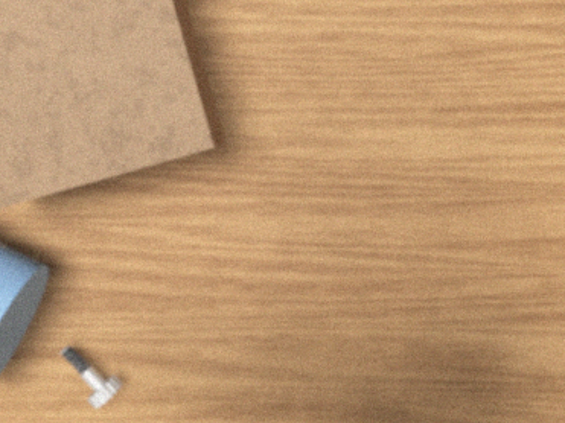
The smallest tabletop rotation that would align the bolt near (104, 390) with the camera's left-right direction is 49°.
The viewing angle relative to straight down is 7°.
